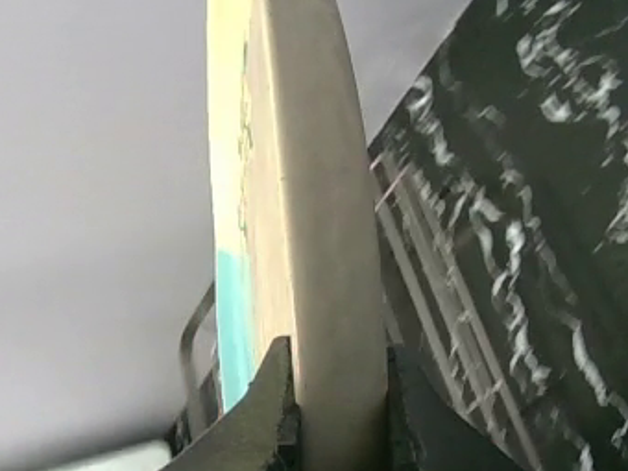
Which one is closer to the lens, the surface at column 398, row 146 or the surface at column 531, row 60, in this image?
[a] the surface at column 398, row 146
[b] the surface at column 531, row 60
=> [b]
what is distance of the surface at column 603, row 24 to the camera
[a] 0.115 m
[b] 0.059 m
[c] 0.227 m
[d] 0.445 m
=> [d]
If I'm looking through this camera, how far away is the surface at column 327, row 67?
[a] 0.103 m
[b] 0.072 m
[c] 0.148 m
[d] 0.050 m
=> [a]
